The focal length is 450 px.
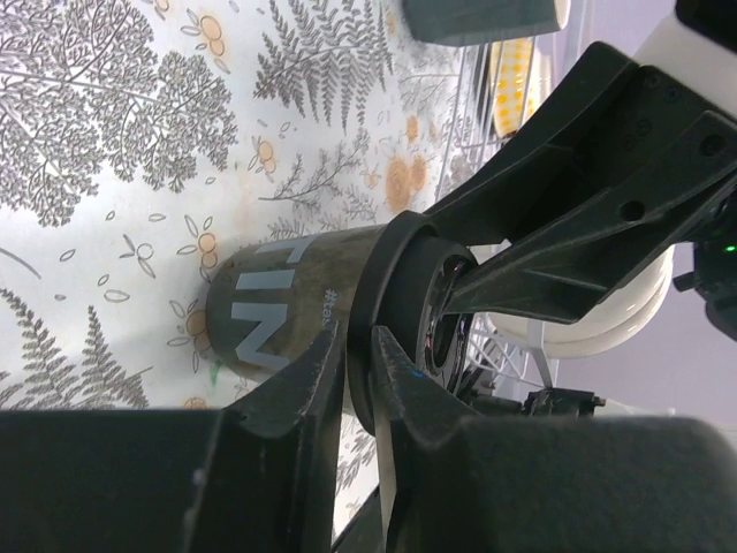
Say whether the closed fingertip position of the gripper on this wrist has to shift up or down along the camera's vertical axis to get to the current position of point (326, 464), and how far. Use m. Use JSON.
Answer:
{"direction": "down", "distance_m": 0.020}

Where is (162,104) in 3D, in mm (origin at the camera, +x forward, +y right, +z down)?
(184, -81, -72)

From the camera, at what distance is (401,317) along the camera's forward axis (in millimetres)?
150

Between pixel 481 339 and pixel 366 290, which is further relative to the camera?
pixel 481 339

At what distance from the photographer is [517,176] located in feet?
0.673

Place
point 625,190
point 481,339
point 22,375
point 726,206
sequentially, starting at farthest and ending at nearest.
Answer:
point 481,339 > point 726,206 > point 625,190 > point 22,375

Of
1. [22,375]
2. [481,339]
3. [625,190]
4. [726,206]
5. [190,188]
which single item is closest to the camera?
[22,375]

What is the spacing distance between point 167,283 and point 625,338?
1.344 feet

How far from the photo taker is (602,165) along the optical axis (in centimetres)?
20.5

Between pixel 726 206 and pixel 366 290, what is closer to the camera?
pixel 366 290

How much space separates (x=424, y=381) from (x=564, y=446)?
6.3 cm

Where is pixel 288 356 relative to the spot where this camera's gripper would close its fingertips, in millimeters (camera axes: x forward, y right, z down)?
(20, -25, 10)

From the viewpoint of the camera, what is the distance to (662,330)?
0.697 m

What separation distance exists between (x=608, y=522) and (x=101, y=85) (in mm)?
194

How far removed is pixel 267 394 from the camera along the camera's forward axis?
8.6 cm

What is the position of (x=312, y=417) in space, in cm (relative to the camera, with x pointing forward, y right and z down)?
(7.4, -0.8, 2.2)

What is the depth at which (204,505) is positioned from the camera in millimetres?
32

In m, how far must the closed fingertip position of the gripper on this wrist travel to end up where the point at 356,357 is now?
0.008

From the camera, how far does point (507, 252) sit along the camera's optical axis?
182mm

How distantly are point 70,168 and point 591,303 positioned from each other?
22.1 centimetres

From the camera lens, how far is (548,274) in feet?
0.626

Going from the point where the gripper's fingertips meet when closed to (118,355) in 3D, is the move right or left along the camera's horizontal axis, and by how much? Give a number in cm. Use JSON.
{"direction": "left", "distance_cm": 9.3}

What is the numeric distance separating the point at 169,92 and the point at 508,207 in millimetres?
162

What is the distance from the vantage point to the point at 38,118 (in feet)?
0.480

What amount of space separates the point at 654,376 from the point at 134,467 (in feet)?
2.776

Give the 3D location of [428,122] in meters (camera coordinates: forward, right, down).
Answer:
(0.411, 0.063, -0.144)

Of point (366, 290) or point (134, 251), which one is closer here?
point (366, 290)
